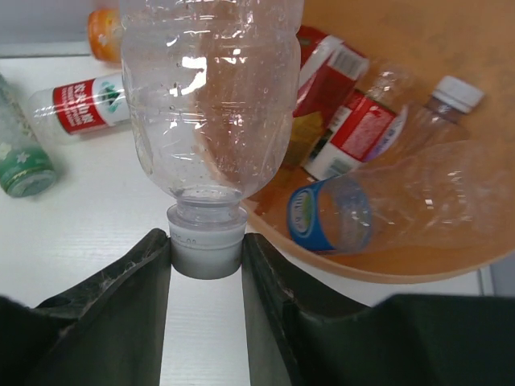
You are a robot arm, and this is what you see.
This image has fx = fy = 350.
Query: What's the distance between the white cap @ (462, 96) and the bin @ (481, 40)? I need it in mm. Roughly is fine. Say it as you would aloud.
Result: forty-one millimetres
Query: What's the depth to the bin @ (481, 40)? I need it in mm. Roughly is fine. Say it as you would aloud.
Result: two hundred sixty millimetres
Query: Next: overall length of the white cap @ (462, 96). I need it in mm. Roughly is fine. Say it as you would aloud.
Result: thirty-three millimetres
